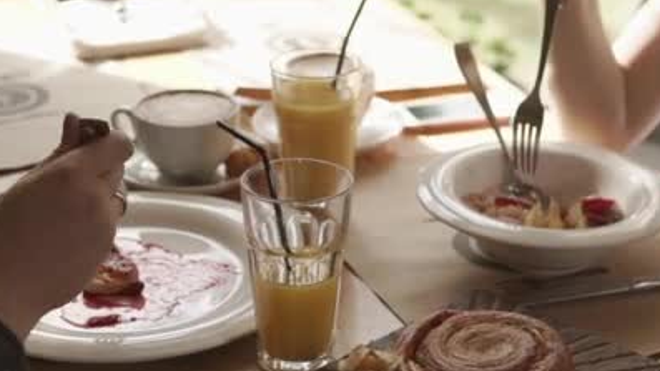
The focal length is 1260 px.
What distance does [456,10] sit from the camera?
3.79 metres

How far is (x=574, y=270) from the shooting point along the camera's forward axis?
120cm

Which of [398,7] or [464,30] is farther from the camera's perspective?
[464,30]

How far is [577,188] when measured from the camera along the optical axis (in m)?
1.34

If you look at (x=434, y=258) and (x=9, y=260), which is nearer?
(x=9, y=260)

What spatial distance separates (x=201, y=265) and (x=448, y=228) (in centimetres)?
26

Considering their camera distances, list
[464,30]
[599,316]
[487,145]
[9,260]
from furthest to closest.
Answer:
[464,30] → [487,145] → [599,316] → [9,260]

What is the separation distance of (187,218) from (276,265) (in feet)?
0.88

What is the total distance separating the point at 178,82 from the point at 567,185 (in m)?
0.59

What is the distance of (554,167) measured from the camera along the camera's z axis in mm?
1343

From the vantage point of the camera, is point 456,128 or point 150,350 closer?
point 150,350

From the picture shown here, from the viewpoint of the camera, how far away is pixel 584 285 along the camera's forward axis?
1175 mm

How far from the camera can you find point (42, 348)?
1.03 meters

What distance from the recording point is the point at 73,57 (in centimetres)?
177

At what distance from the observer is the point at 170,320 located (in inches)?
43.2

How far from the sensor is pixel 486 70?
1737 mm

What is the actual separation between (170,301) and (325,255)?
18 centimetres

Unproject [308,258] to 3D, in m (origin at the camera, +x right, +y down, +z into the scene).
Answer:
(-0.02, 0.06, 1.04)

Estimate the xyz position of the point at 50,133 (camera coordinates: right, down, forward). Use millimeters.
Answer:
(-336, -62, 1521)

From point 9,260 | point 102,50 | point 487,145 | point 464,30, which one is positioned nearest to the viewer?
point 9,260

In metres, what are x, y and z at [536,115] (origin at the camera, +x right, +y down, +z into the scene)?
(0.21, -0.07, 1.31)

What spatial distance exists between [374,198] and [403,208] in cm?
4

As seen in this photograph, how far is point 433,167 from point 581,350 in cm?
32
